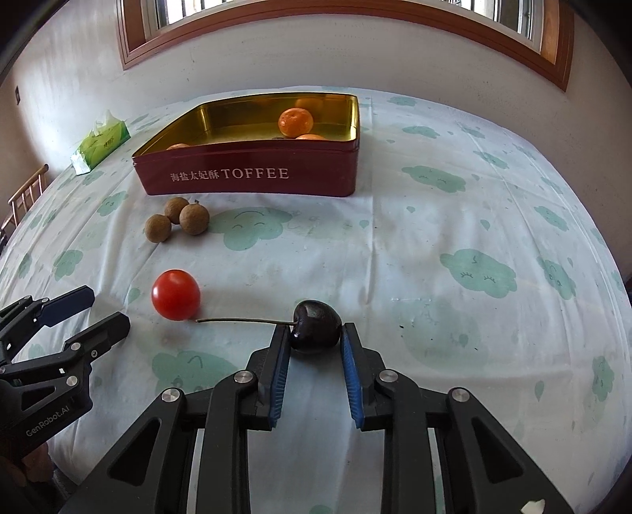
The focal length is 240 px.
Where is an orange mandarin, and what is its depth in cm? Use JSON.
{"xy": [295, 122], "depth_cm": 25.2}
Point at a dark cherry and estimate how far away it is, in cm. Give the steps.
Pixel: (316, 324)
Endpoints: (292, 324), (341, 328)
Apparent size = sqrt((341 - 292)**2 + (328 - 324)**2) = 49 px
Actual size ~ 2.3 cm
Depth = focal length * actual size / apparent size = 240 * 2.3 / 49 = 11.3 cm
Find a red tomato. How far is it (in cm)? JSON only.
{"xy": [175, 295], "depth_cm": 11.9}
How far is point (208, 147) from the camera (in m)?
0.172
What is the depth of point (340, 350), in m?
0.124
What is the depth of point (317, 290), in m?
0.146
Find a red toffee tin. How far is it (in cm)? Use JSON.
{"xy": [252, 174], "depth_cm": 19.1}
